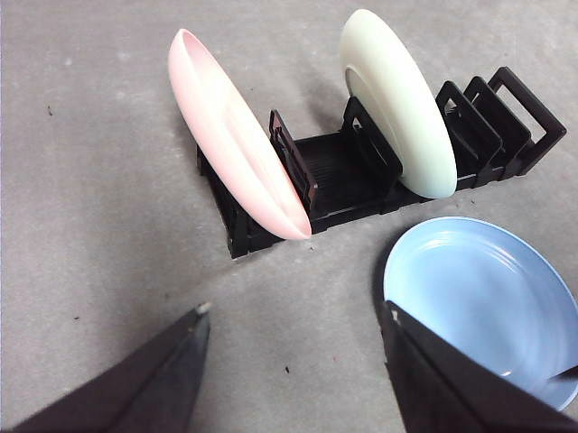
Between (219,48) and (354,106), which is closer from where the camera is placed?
(354,106)

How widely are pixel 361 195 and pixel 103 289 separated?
0.899 feet

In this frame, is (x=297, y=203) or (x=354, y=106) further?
(x=354, y=106)

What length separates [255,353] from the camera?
1.155 ft

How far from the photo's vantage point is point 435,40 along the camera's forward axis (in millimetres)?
671

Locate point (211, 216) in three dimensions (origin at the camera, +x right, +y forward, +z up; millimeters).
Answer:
(-86, 418, 0)

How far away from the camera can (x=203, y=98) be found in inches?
10.60

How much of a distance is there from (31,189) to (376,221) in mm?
351

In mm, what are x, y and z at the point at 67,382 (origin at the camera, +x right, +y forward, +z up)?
(-175, 316, -127)

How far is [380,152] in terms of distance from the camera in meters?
0.41

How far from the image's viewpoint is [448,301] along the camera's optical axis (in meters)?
0.41

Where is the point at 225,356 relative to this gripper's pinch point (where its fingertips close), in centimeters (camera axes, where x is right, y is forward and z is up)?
(-6.0, 22.3, -8.8)

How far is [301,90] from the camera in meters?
0.55

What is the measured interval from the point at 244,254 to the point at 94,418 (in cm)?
32.6

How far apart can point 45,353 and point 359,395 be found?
256mm

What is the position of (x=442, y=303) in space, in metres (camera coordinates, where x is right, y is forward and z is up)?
(0.145, 0.405, -0.085)

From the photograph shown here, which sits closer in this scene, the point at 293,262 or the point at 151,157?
the point at 293,262

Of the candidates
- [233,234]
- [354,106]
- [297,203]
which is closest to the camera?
[233,234]

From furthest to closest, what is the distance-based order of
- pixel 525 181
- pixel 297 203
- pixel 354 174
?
pixel 525 181
pixel 354 174
pixel 297 203

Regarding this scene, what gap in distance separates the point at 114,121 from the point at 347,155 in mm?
268

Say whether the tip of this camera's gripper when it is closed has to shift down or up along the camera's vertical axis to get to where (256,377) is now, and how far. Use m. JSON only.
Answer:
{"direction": "down", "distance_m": 0.104}

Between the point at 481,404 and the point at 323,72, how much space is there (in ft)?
1.83

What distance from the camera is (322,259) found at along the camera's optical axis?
41.4cm

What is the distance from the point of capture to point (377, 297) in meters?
0.40

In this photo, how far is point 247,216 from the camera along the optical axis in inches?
13.56

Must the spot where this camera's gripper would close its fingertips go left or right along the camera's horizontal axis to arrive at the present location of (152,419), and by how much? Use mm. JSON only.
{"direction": "left", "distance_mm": 31}

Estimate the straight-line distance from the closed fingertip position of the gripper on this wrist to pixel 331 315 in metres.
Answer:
0.27
